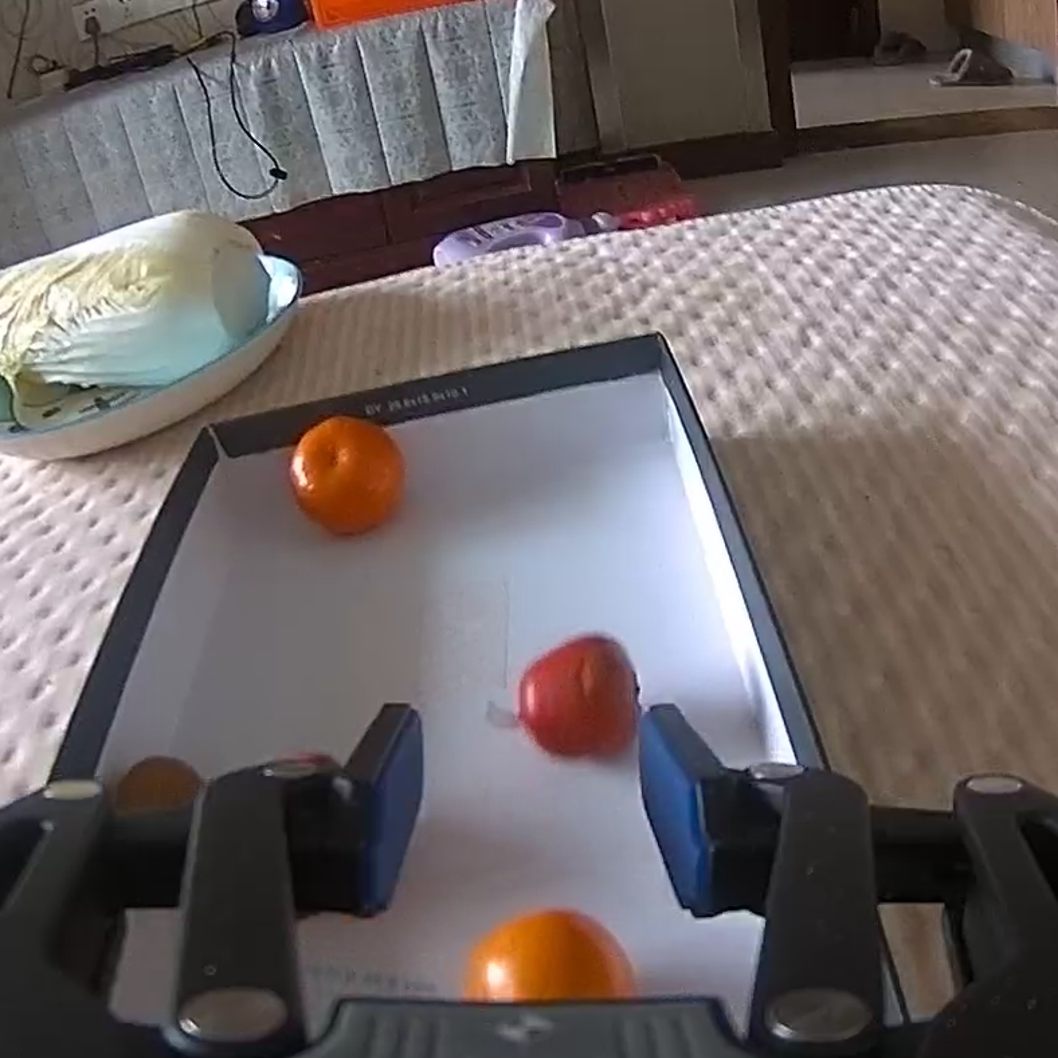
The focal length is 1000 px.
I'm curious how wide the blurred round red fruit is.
3.0 centimeters

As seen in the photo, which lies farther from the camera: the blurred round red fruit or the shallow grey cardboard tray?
The shallow grey cardboard tray

